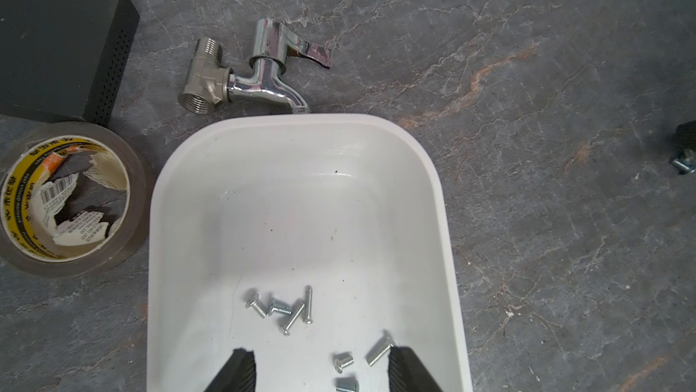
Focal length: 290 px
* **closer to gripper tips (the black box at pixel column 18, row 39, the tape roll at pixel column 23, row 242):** the tape roll
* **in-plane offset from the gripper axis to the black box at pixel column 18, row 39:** left 210 millimetres, then up 94 millimetres
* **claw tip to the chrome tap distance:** 192 millimetres
